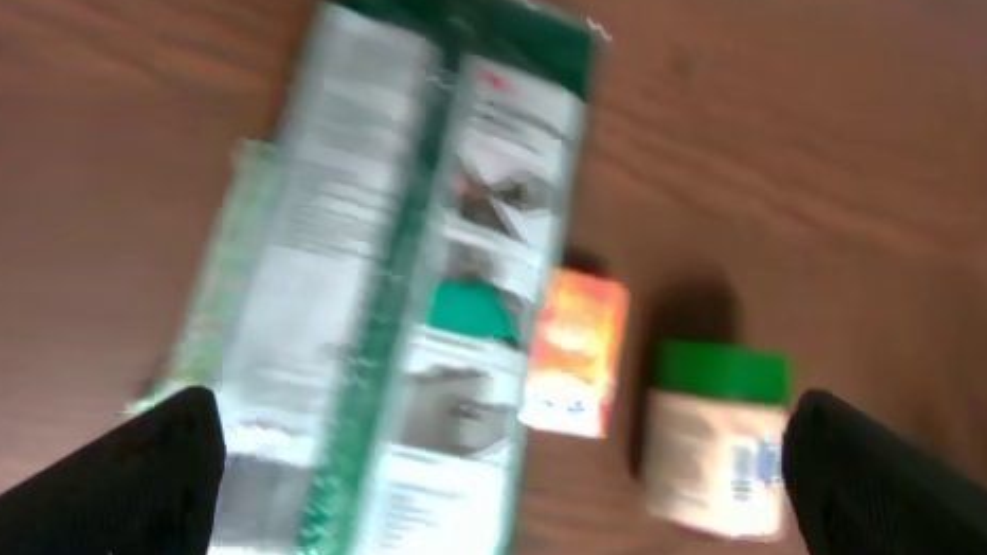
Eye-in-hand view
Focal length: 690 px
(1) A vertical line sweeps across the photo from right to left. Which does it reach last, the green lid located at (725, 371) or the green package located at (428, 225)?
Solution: the green package
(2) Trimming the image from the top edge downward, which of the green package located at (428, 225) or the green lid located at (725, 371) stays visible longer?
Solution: the green lid
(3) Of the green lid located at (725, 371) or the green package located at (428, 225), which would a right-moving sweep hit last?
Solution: the green lid
